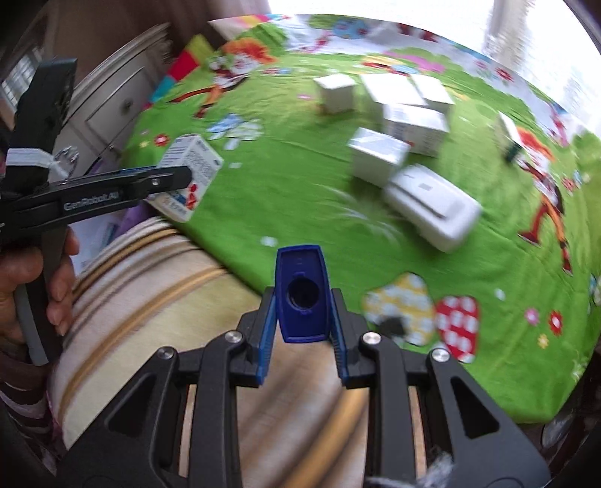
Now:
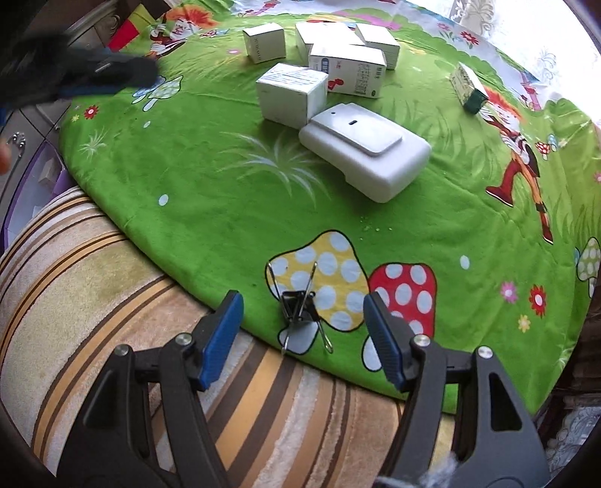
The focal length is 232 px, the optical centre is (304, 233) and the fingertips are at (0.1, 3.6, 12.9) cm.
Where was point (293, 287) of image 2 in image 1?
[384, 314]
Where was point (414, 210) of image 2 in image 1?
[465, 255]
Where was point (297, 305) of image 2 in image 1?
[385, 327]
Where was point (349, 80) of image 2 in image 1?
[417, 142]
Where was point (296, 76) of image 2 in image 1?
[382, 145]
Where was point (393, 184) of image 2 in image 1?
[454, 239]
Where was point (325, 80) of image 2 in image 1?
[403, 148]
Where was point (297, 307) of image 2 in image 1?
[384, 328]
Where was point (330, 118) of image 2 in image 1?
[408, 182]
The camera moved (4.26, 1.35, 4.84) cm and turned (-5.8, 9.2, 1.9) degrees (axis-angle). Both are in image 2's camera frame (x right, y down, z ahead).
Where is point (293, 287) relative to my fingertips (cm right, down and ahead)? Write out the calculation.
Same point in image 1: (384, 314)
Lens distortion: too large to triangulate
Estimated depth ≈ 13.3 cm
Right of the camera = (x − centre x) × depth / focal length = (293 − 304) × 13.3 / 232 = -0.6 cm
Down from the camera = (y − centre y) × depth / focal length = (287 − 233) × 13.3 / 232 = 3.1 cm
Offset = (right, down, depth) − fingertips = (-0.6, 3.1, 13.3) − (0.1, 3.6, 12.9) = (-0.7, -0.5, 0.4) cm
Would closing now pinch that exact spot? yes
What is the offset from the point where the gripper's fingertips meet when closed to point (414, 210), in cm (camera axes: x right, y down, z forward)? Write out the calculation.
Same point in image 1: (465, 255)
Lens distortion: too large to triangulate
Estimated depth ≈ 14.9 cm
Right of the camera ≈ 7.8 cm
Down from the camera ≈ -1.7 cm
Offset = (right, down, depth) − fingertips = (7.8, -1.7, 14.9) − (0.1, 3.6, 12.9) = (7.7, -5.3, 2.0) cm
Would closing now pinch that exact spot? no
